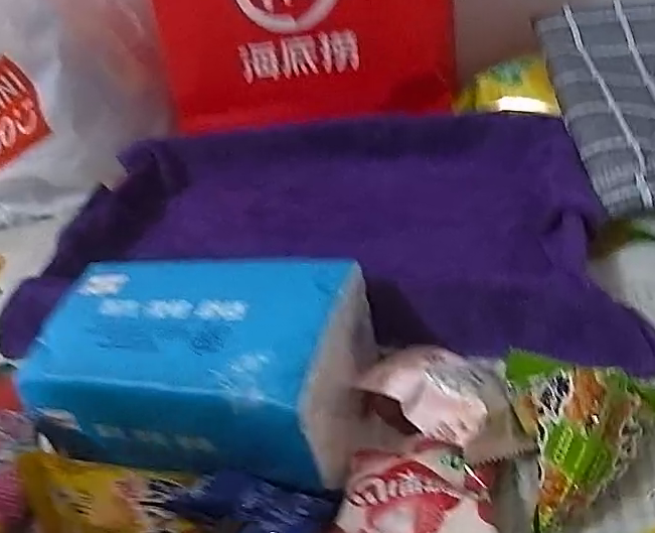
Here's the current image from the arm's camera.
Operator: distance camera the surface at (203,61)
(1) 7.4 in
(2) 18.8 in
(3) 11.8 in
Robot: 2
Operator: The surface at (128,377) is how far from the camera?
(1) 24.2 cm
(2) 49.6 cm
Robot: 1
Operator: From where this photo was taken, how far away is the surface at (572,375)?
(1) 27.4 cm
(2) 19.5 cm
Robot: 2
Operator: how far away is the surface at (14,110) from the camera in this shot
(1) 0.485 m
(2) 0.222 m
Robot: 1
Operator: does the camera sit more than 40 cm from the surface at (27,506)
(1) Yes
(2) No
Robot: 2
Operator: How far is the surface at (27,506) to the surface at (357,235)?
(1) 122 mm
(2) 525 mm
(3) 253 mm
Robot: 3
